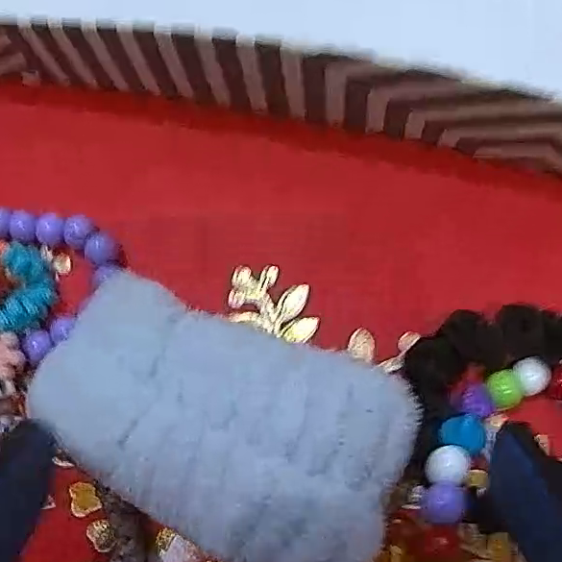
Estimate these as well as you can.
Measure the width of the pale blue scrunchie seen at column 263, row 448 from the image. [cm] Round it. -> Looks like 4 centimetres.
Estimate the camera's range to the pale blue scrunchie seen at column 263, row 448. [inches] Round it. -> Somewhere near 4 inches.
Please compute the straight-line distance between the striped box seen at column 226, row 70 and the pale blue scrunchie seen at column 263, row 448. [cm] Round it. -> My estimate is 10 centimetres.
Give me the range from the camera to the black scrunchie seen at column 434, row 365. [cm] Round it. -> 14 centimetres.
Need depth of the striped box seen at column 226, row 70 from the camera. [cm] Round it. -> It's 15 centimetres away.
